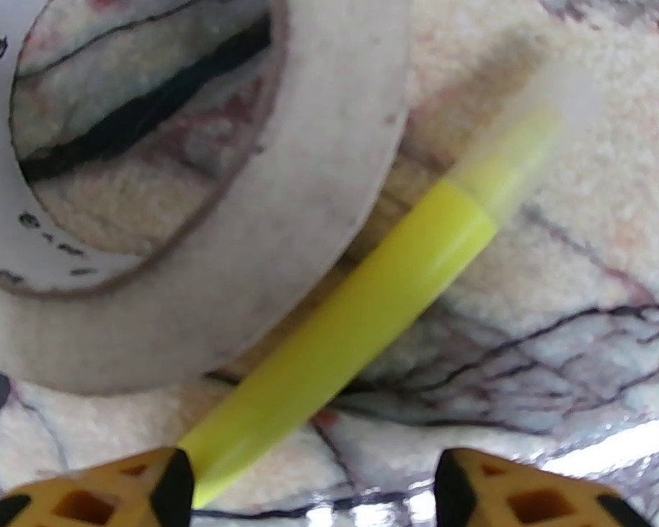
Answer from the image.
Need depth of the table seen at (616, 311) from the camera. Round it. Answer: 10 centimetres
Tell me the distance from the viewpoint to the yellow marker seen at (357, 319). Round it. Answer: 9 centimetres
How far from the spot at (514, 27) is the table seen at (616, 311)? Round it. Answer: 7 centimetres
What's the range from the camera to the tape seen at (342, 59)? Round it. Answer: 6 centimetres
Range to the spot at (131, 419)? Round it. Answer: 11 centimetres
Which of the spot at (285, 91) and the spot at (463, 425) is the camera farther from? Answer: The spot at (463, 425)
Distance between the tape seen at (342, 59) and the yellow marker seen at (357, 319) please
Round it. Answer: 5 centimetres
